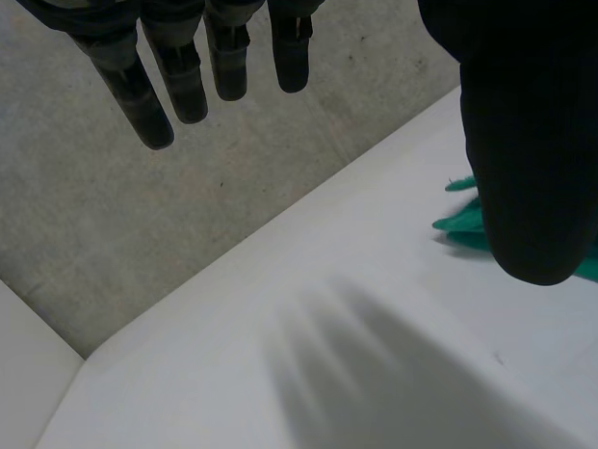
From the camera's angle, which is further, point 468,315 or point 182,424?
point 182,424

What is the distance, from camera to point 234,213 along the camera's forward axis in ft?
2.151

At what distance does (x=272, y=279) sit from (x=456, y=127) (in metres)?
0.329

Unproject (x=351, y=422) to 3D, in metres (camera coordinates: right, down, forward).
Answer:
(0.028, 0.106, 0.199)

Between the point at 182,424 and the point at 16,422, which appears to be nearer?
the point at 182,424

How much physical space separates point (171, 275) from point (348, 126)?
1.324 feet

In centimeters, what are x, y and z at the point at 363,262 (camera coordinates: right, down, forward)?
(5.9, 3.5, 34.4)

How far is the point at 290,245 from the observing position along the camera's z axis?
0.501 m

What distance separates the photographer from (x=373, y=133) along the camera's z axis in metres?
0.690

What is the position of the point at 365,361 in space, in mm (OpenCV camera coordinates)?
(41, 85, 233)

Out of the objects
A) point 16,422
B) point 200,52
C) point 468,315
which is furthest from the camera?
point 200,52

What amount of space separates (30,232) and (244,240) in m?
0.331

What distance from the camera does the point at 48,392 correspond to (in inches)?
19.97

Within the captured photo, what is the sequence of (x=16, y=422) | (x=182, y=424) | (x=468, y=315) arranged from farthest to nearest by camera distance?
(x=16, y=422)
(x=182, y=424)
(x=468, y=315)

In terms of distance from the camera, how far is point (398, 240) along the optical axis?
342mm

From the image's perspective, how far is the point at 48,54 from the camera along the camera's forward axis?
1.803ft

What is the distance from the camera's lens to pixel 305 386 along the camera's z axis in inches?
9.65

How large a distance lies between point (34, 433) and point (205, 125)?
1.554 feet

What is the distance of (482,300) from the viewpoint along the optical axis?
221 mm

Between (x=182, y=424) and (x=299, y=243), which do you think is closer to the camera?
(x=182, y=424)

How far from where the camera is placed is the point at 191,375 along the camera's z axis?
352mm

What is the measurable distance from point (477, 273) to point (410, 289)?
47 mm

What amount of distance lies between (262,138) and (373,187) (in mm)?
234
